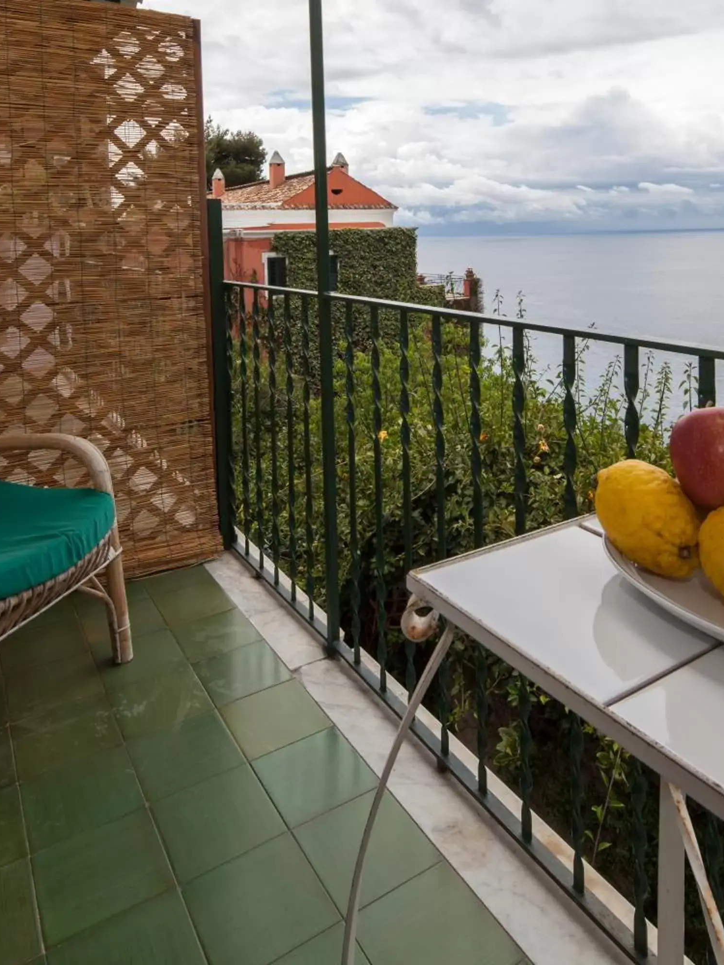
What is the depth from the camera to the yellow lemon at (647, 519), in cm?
69.2
